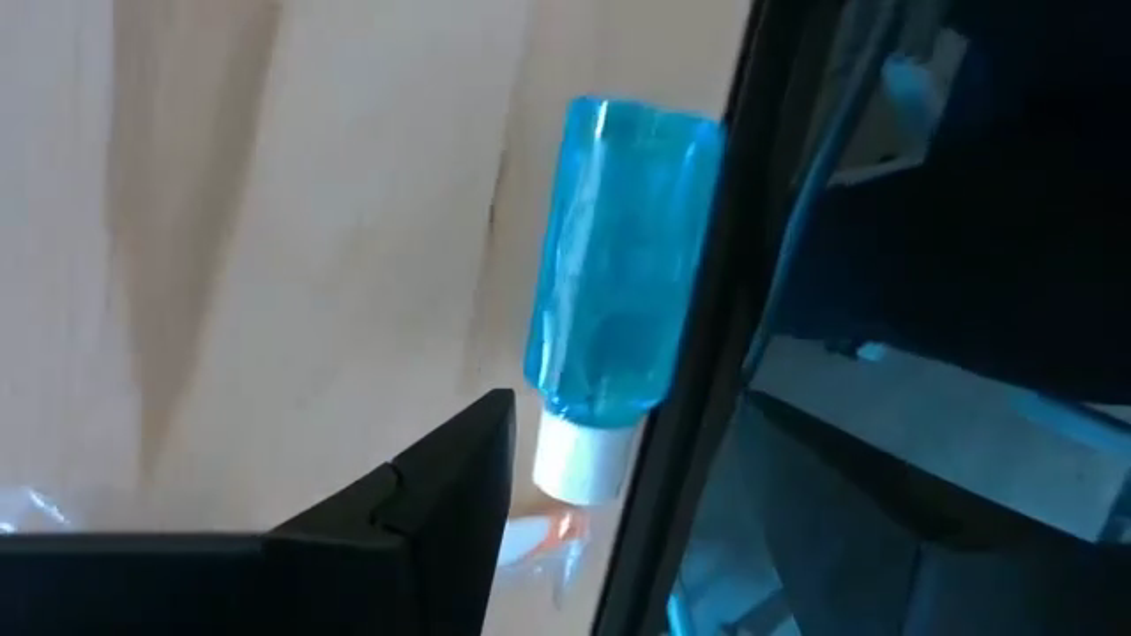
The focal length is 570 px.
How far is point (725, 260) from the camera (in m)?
0.144
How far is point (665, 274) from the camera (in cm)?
12.7
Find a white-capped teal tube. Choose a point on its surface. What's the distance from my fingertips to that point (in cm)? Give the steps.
Where the fingertips would meet: pixel (622, 423), depth ~ 11.0 cm
White-capped teal tube: pixel (642, 151), depth ~ 12.0 cm
Ahead = object depth - fingertip depth = 12.0 - 11.0 = 1.0 cm
Right of the fingertips ~ 0.5 cm
Down from the fingertips ~ -5.5 cm
Total distance = sqrt(ahead**2 + right**2 + down**2) = sqrt(1.0**2 + 0.5**2 + (-5.5)**2) = 5.6 cm
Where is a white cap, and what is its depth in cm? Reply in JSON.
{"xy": [584, 456], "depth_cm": 13.7}
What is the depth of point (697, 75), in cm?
13.3
